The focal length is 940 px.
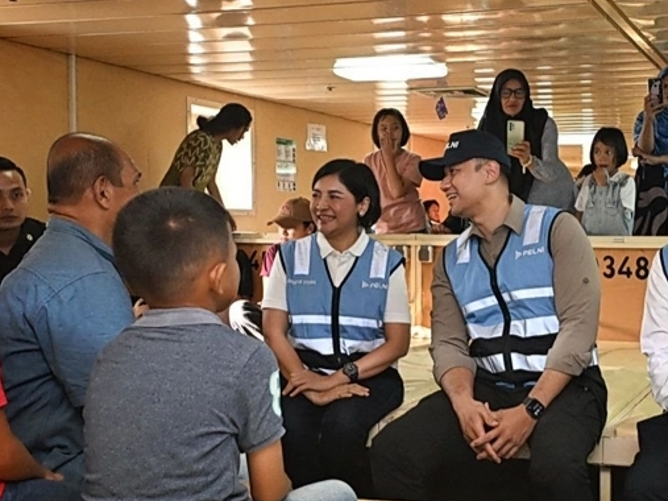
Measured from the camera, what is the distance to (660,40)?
19.9 feet

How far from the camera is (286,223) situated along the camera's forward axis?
507 centimetres

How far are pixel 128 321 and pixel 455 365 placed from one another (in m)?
1.16

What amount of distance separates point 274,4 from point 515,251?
2.99 m

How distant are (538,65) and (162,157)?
322 cm

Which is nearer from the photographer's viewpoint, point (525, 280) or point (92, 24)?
point (525, 280)

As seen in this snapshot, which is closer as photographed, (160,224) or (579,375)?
(160,224)

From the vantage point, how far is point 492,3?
5.12 metres

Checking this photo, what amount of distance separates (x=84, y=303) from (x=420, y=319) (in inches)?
152

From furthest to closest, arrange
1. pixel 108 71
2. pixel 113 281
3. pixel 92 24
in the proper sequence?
pixel 108 71
pixel 92 24
pixel 113 281

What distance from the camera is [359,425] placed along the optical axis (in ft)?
9.38

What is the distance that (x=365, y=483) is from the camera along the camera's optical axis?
2946mm

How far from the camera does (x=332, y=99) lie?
9.51 m

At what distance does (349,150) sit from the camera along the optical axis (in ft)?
37.6

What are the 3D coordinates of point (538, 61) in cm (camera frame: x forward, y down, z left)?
(687, -138, -149)

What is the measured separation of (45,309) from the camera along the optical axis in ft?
6.15

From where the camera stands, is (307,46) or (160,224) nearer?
(160,224)

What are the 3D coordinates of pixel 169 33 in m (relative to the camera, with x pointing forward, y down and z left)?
(6.14, -1.40, 1.06)

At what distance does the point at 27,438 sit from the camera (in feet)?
6.46

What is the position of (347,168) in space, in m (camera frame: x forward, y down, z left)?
(3.15, -0.27, -0.04)

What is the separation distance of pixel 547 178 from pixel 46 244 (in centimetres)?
344

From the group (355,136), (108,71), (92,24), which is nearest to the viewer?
(92,24)

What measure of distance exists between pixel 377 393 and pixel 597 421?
0.71m
